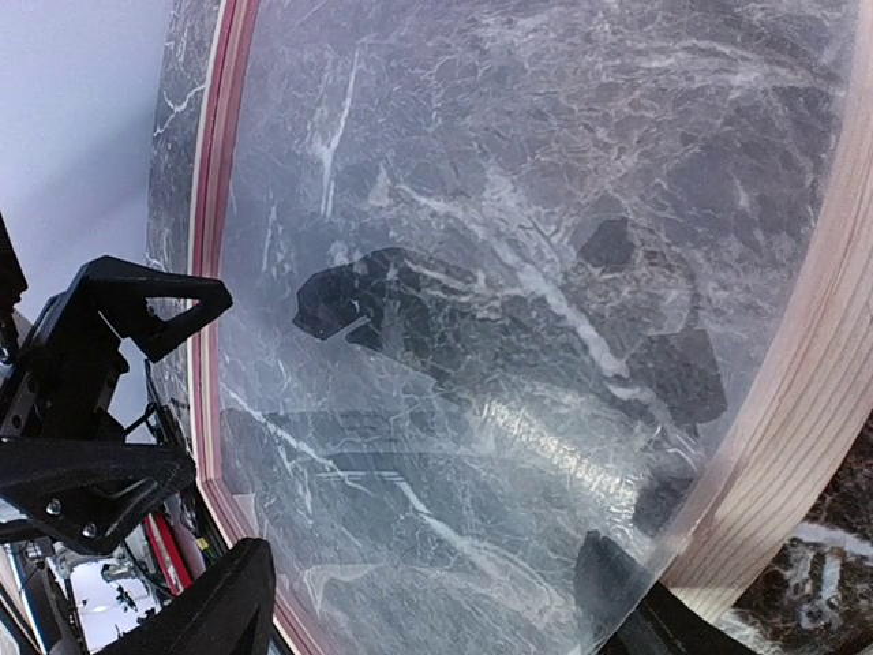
For alignment with the wood rail at pixel (819, 410), what lateral step should the arm take? Right by 6.1 cm
The sheet at pixel (519, 273) - up or down from the gripper's centerline in the wrist image? Up
What's the distance to the sheet at pixel (519, 273) from the camera position? 11.9 cm
I need to center on the sheet at pixel (519, 273). Shift left or right? Right
